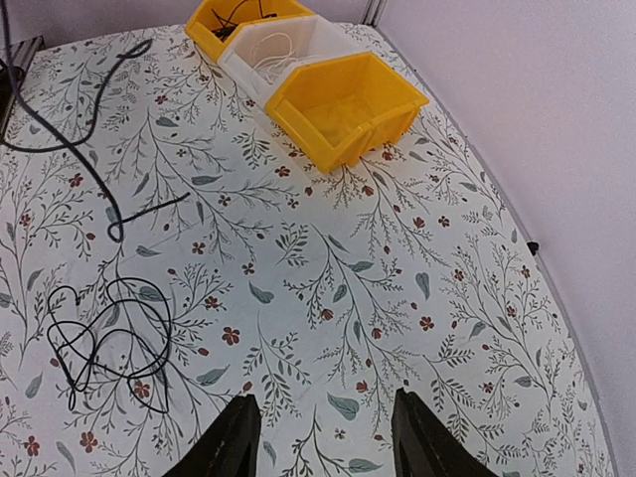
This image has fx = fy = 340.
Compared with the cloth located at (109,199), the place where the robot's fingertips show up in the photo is lower.
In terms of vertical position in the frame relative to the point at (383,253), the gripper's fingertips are further down.
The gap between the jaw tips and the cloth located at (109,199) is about 13.2 in.
